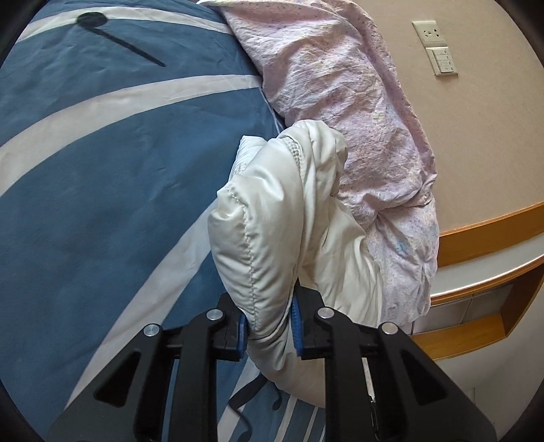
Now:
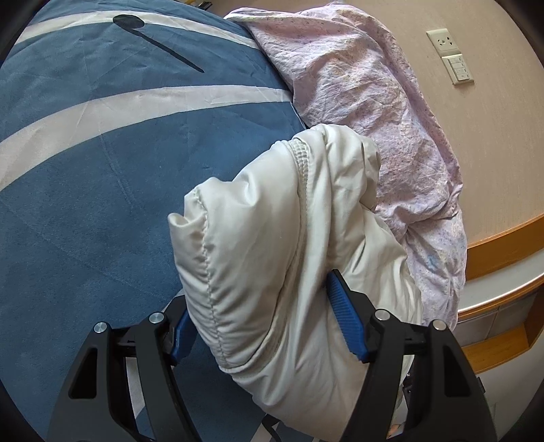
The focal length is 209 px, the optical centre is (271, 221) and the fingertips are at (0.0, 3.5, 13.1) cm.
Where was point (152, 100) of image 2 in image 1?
[109, 104]
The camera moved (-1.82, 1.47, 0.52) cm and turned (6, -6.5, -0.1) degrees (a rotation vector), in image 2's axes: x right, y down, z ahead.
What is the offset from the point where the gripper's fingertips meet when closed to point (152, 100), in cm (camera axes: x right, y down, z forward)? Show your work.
In image 1: (109, 104)
Lens distortion: too large to triangulate
Depth ≈ 11.2 cm
Right of the camera ≈ -8.4 cm
Down from the camera ≈ -8.6 cm
From the fingertips = (right, down, depth) - fingertips = (-8.4, -8.6, 11.2) - (0.0, 3.5, 13.1) = (-8.4, -12.1, -1.9) cm
Between the fingers? no
